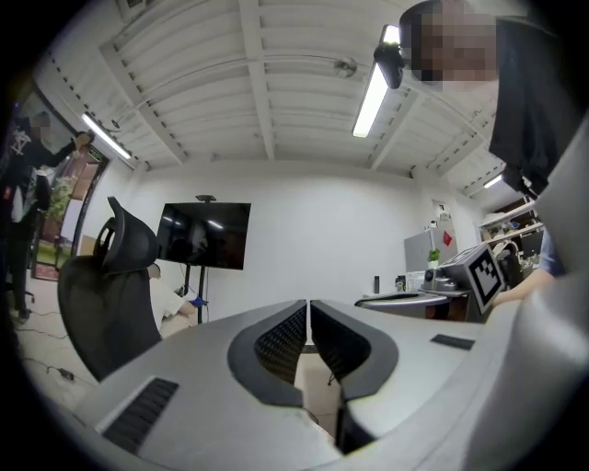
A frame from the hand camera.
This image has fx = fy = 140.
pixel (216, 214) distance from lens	1.29 meters.
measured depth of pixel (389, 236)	1.71 meters.
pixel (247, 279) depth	1.48 meters.
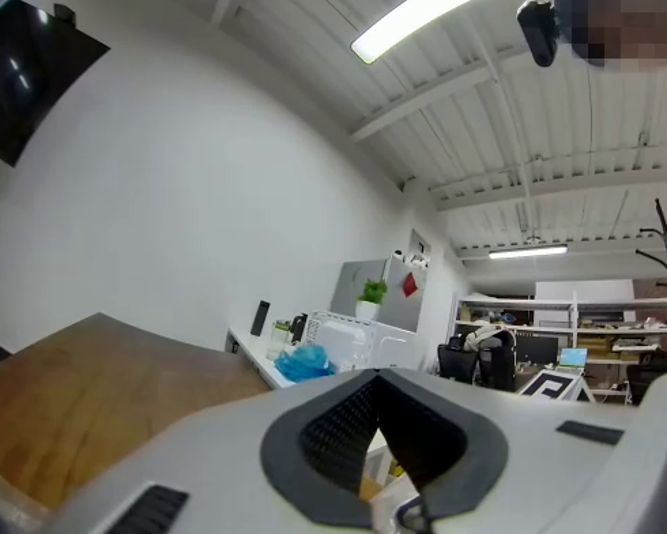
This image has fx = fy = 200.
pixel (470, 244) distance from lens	3.15 meters.
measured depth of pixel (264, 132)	1.31 meters.
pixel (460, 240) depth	3.17 meters.
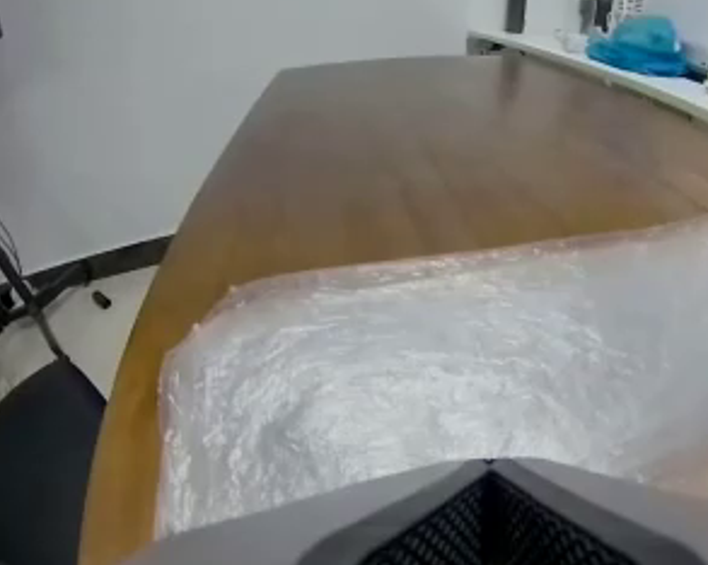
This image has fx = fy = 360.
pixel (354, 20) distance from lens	1.04 meters.
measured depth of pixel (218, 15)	1.01 meters.
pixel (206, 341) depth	0.17 meters.
